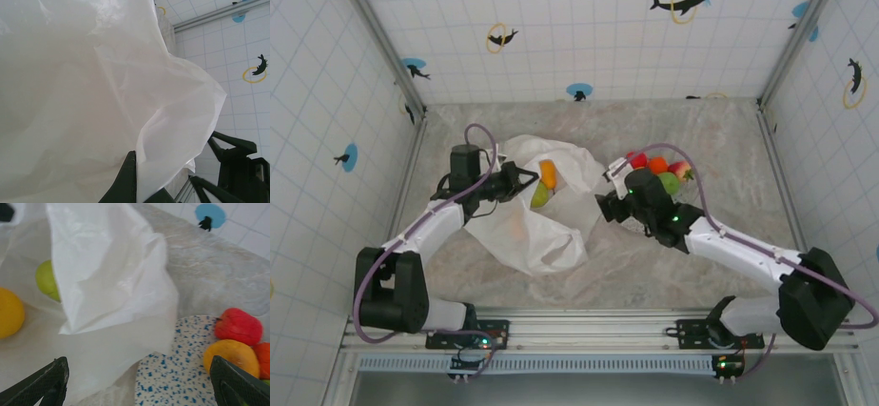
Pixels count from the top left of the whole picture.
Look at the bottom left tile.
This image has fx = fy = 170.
From where this photo was taken, how far away is the speckled plate at (177, 372)? In cm, please. No need to be exact. Return JSON.
Answer: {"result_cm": 25}
Operator question: how far should I jog the arm left/right and up/down to center on the speckled plate at (177, 372)? In cm, please. No need to be exact. Return JSON. Positive means left and down.
Answer: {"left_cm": -6, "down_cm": 13}
